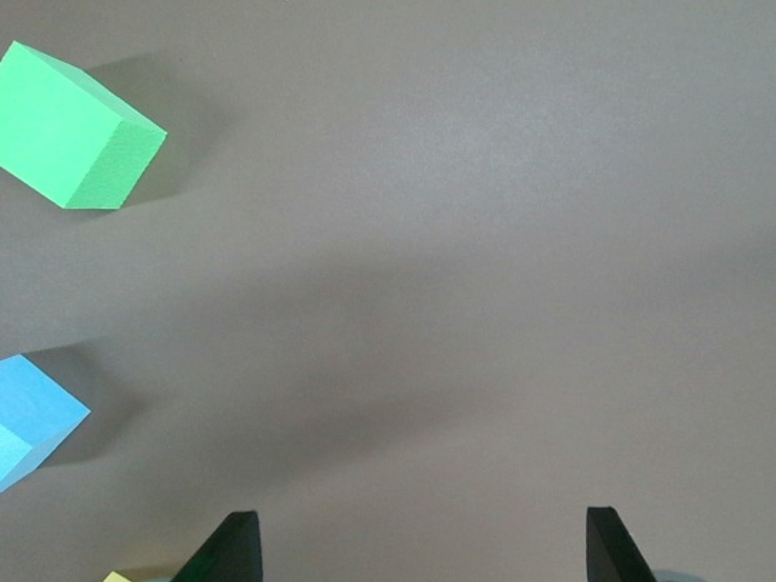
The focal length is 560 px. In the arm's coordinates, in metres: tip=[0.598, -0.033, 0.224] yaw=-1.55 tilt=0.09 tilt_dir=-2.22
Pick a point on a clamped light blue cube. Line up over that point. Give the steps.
Clamped light blue cube: at (39, 413)
Where the gripper would land: (419, 346)
Error right in the image ~ -0.239 m
Error up in the image ~ -0.029 m
Image right, in the arm's axes = (cos(yaw), sin(yaw)) = (cos(-1.55), sin(-1.55)) = (0.021, -1.000)
Image up, in the arm's axes = (-sin(yaw), cos(yaw)) = (1.000, 0.021)
Move = error right * image right + error up * image up = -0.239 * (0.021, -1.000) + (-0.029) * (1.000, 0.021) = (-0.034, 0.238) m
Goal = tip + move = (0.598, -0.033) + (-0.034, 0.238) = (0.564, 0.205) m
Distance to move = sqrt((-0.034)**2 + 0.238**2) = 0.240 m
Already lined up (within 0.02 m)? 0.240 >= 0.02, so no
